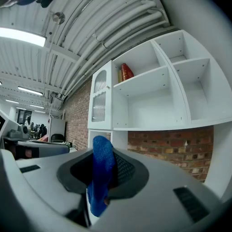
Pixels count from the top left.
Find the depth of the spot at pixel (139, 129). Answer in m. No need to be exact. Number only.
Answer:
0.35
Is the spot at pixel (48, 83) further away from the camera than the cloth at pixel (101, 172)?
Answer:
yep
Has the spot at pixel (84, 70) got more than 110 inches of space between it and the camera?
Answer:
nope
